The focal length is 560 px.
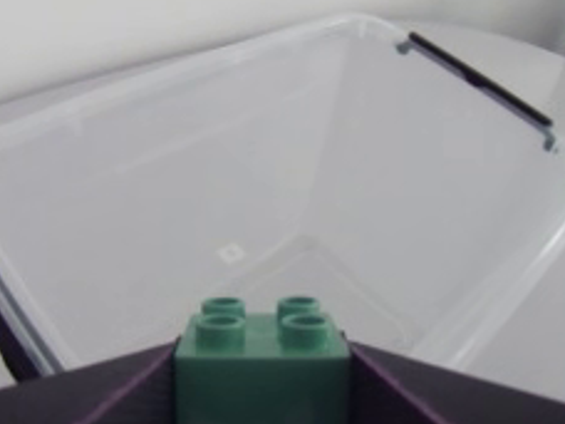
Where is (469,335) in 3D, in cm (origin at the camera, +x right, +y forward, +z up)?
(6.5, 18.3, -4.3)

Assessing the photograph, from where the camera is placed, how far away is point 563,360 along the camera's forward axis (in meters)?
0.402

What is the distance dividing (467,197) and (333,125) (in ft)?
0.350

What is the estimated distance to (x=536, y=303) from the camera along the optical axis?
440 millimetres

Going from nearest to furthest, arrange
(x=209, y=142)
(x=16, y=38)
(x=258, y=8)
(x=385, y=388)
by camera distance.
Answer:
1. (x=385, y=388)
2. (x=209, y=142)
3. (x=16, y=38)
4. (x=258, y=8)

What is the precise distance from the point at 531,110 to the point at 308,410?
26.1cm

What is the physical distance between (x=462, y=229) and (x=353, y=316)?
101mm

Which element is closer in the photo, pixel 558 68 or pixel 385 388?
pixel 385 388

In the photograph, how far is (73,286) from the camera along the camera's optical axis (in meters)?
0.282

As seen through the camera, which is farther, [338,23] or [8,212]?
[338,23]

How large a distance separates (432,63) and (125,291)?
231 millimetres

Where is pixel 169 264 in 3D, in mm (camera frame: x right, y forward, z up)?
(-70, 344, -33)

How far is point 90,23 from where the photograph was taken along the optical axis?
0.520m

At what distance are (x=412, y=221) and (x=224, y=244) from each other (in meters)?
0.131

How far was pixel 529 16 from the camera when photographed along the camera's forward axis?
44.22 inches

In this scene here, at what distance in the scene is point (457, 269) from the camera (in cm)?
37.2

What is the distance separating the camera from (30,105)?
50.2cm

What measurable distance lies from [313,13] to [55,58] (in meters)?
0.350

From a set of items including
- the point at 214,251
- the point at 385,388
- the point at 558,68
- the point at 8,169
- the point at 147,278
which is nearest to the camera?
the point at 385,388

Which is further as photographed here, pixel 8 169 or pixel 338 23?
pixel 338 23

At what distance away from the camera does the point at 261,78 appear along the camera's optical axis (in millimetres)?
313

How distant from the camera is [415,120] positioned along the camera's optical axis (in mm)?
351

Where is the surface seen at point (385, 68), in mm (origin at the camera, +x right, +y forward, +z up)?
(67, 353, 93)
